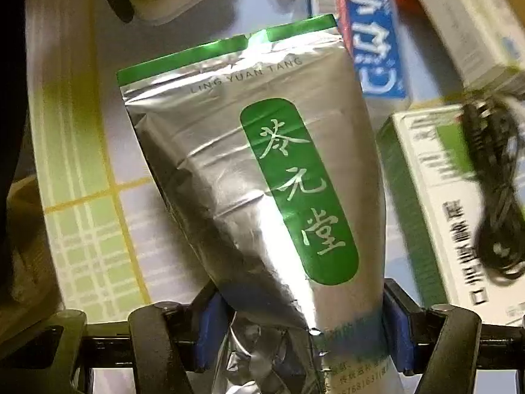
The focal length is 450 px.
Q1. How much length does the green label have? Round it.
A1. 0.05 m

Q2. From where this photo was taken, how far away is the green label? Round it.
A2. 0.10 m

